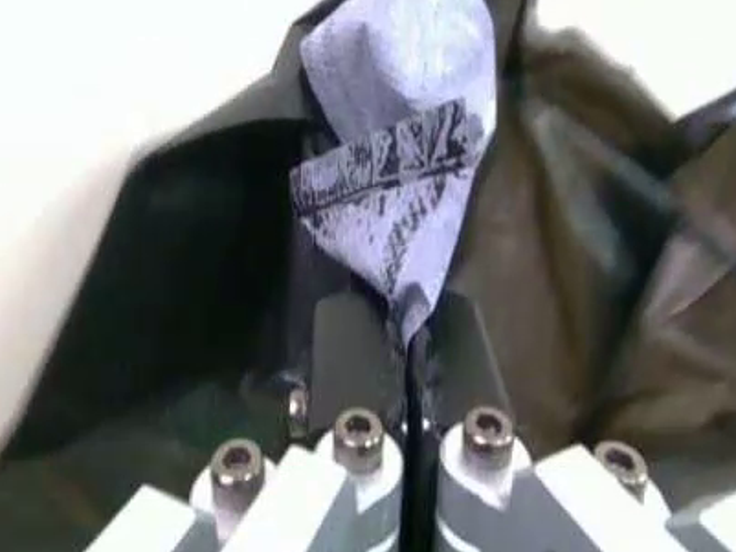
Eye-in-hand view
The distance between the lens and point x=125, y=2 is 32.6 centimetres.
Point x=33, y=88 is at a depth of 32.2 centimetres.
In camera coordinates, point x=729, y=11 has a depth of 53.1 centimetres.
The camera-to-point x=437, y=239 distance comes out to 11.5 centimetres.
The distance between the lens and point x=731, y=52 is 55.2 centimetres.
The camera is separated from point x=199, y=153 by 35.9 centimetres.
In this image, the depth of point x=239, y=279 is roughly 39.5 centimetres.
